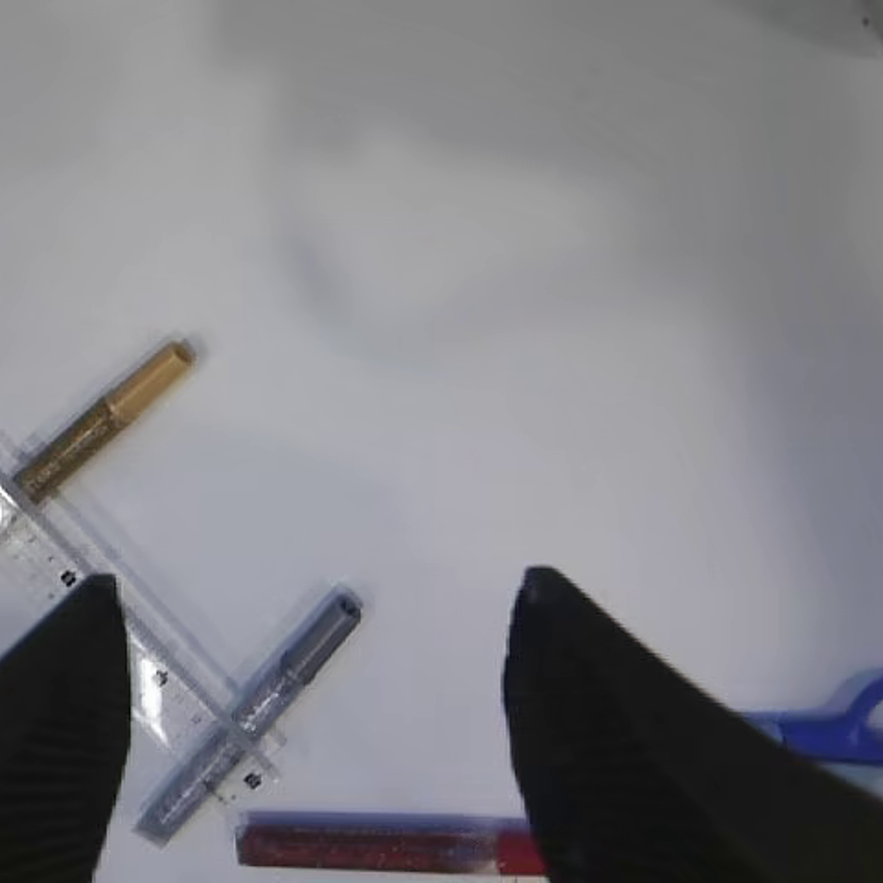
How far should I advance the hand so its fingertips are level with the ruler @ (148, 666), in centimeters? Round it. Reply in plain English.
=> About 18 centimeters.
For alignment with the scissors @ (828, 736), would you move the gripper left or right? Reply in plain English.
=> Should be right.
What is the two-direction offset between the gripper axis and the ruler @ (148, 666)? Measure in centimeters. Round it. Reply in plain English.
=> Aligning the claw with the ruler @ (148, 666) in the end effector's frame takes 6 centimeters to the left and 16 centimeters down.
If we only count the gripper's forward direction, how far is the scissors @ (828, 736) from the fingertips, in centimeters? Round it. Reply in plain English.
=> Estimated 11 centimeters.
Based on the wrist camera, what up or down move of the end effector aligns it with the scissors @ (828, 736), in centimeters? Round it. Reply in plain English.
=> Nudge it 14 centimeters down.
